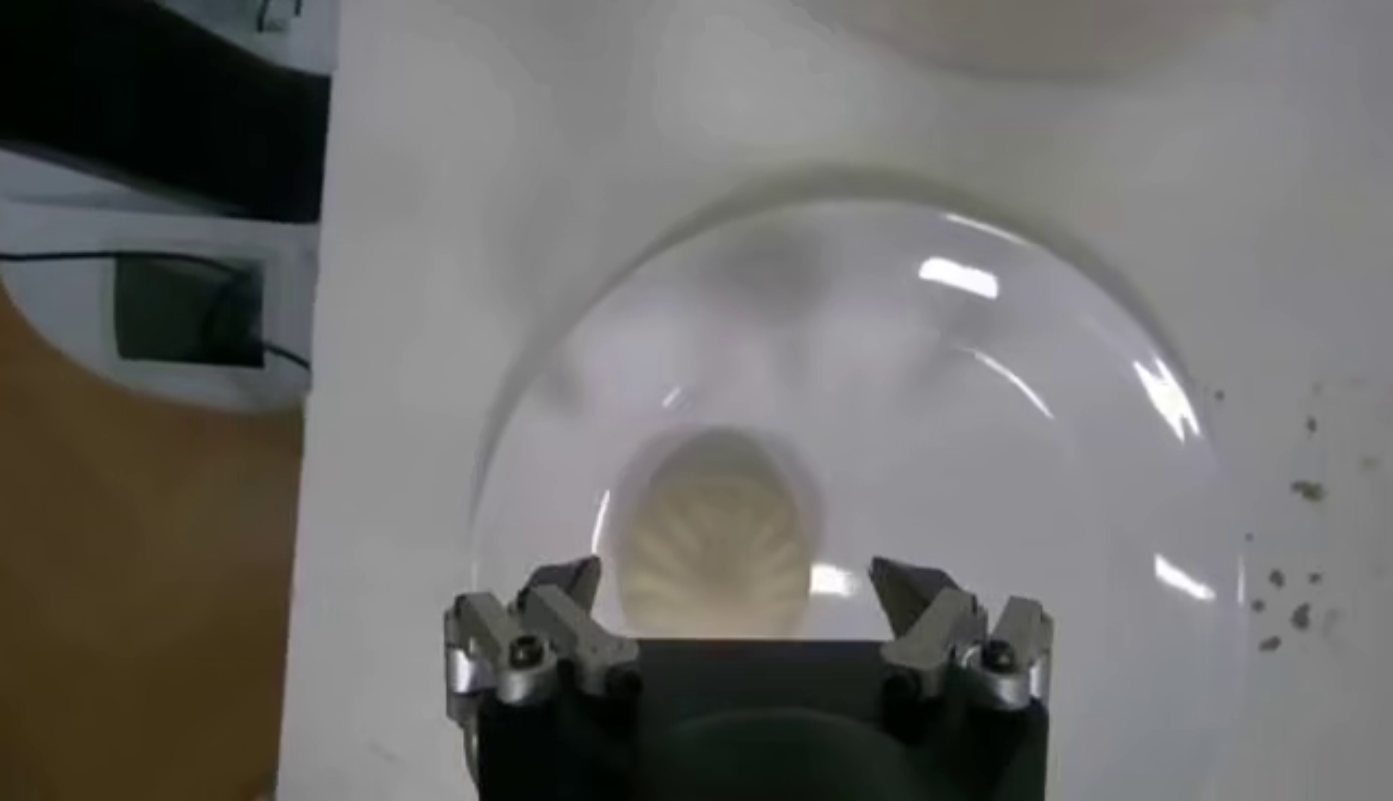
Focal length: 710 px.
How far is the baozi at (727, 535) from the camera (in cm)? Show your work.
Physical size ≈ 7.8 cm
Endpoints: (619, 535), (812, 535)
Size in pixels = 812 - 619 = 193 px
Distance from the camera = focal length * physical size / size in pixels = 710 * 7.8 / 193 = 28.7 cm
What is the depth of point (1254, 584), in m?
0.293
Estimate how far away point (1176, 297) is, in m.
0.295
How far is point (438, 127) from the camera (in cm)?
28.8
